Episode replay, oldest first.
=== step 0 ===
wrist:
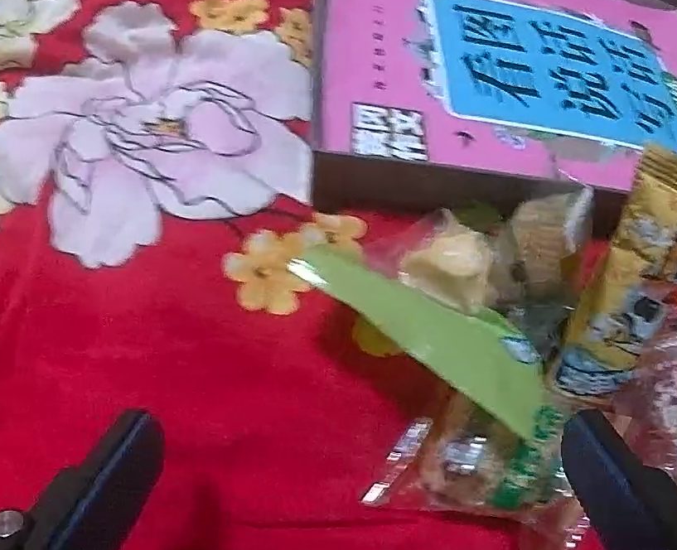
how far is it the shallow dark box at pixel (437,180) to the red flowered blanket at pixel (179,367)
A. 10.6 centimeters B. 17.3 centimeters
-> A
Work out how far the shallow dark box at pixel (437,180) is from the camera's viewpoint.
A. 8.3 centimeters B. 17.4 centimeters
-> B
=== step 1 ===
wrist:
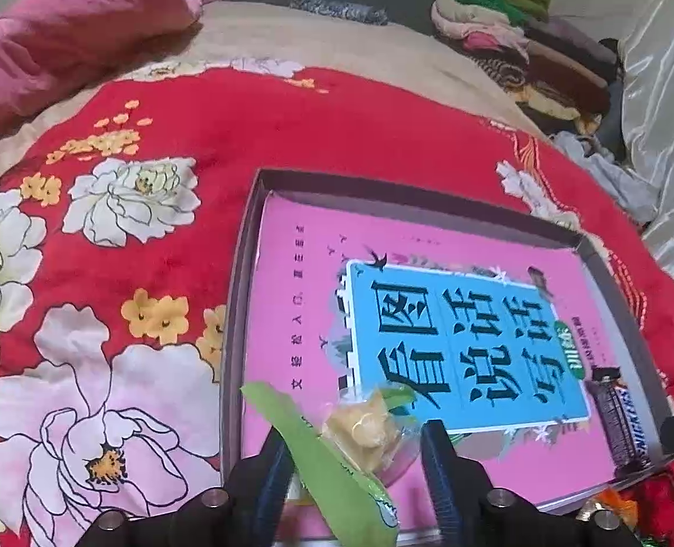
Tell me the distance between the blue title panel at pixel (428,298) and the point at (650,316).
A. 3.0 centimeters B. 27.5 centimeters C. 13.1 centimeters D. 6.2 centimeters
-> B
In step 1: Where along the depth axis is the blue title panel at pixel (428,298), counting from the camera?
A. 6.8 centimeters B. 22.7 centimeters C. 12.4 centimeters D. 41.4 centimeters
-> B
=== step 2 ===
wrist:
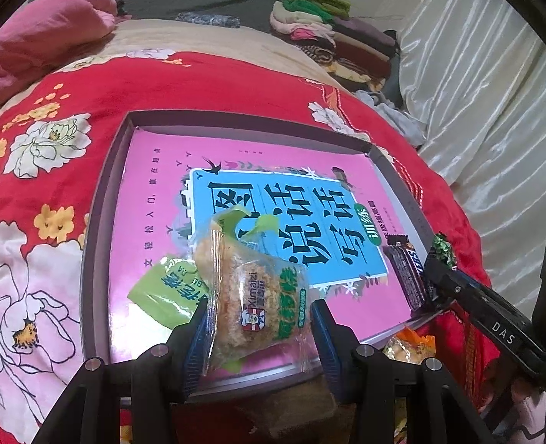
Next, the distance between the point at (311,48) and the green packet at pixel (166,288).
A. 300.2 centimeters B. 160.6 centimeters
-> B
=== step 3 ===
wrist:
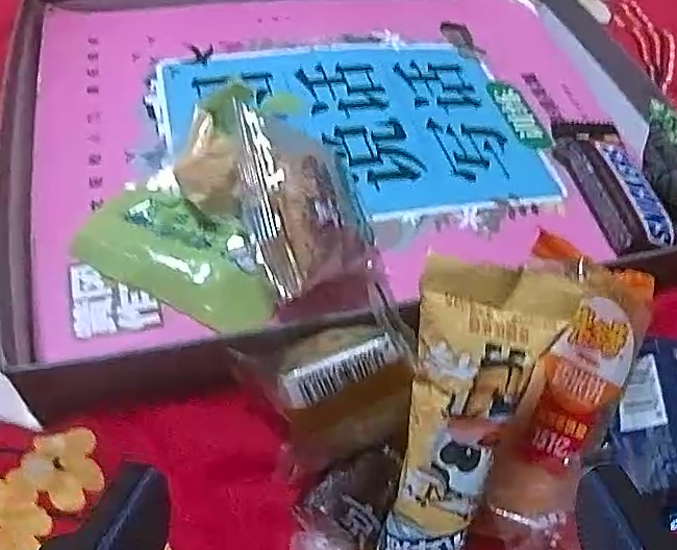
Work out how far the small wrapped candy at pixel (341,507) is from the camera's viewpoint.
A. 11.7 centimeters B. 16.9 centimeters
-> B
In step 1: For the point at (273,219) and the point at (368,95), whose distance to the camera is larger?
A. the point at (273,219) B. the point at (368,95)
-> B
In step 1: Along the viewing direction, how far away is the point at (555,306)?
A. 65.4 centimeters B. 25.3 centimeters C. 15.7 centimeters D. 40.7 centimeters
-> B
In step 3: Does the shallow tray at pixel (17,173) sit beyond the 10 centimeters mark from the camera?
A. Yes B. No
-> A
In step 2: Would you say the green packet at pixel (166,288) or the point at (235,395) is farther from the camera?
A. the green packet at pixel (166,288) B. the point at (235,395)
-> A
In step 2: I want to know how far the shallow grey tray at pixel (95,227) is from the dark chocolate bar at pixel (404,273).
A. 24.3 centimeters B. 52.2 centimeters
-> A
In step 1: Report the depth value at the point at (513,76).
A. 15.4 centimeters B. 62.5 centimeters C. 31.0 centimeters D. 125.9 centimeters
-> D
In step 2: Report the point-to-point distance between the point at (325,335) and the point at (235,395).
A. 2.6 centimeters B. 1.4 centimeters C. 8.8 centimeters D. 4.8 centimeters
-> D
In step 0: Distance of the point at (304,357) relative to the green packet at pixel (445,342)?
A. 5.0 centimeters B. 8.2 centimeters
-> A
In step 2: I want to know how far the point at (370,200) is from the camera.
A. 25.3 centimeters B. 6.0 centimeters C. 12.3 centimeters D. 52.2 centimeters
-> A
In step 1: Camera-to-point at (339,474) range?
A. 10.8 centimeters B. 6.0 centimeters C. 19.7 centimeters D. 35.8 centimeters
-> A
